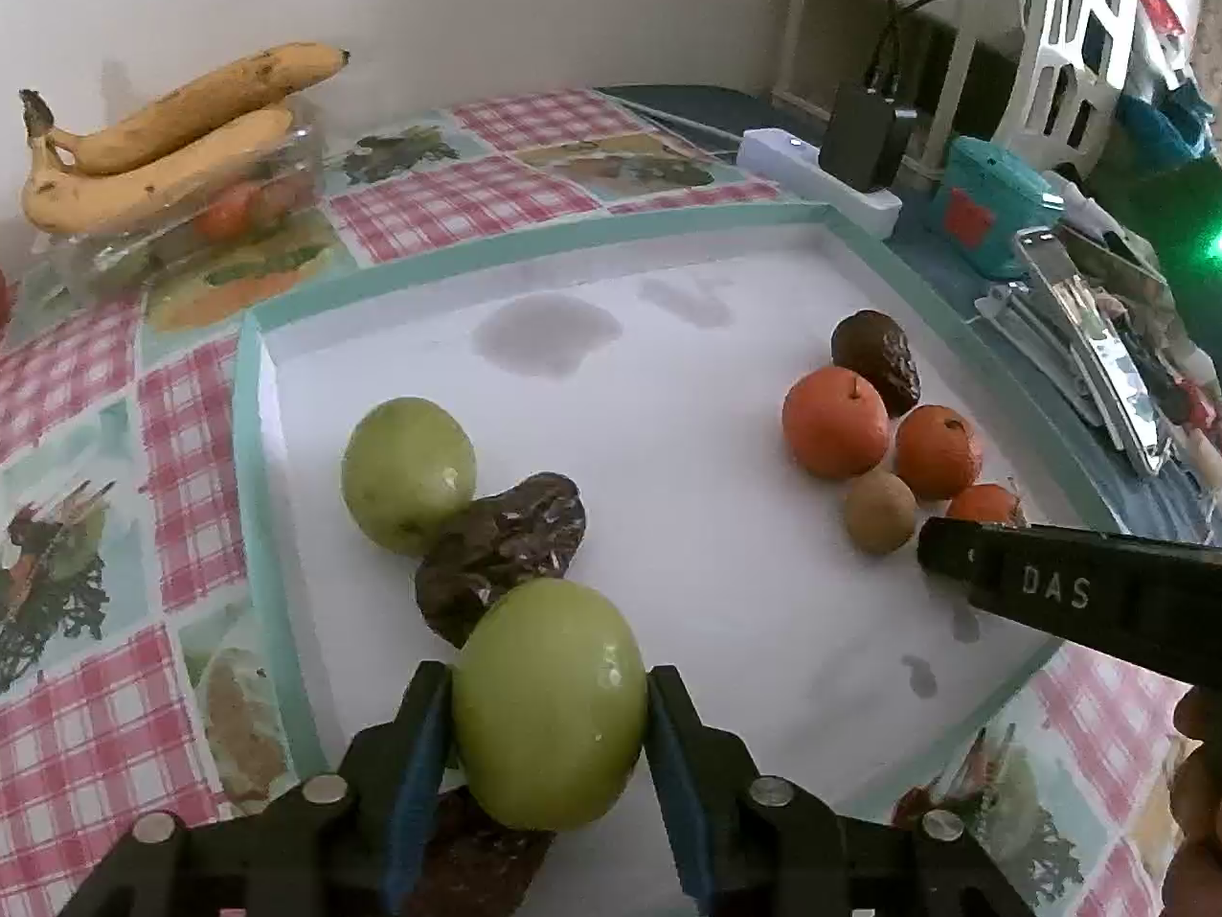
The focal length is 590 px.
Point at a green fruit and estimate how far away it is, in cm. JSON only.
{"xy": [549, 690], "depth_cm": 9.2}
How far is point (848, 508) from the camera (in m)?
0.177
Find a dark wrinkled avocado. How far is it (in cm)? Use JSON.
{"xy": [868, 344], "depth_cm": 20.2}
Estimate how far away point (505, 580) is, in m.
0.137
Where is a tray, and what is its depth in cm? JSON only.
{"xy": [628, 353], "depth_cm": 22.7}
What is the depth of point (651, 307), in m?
0.243
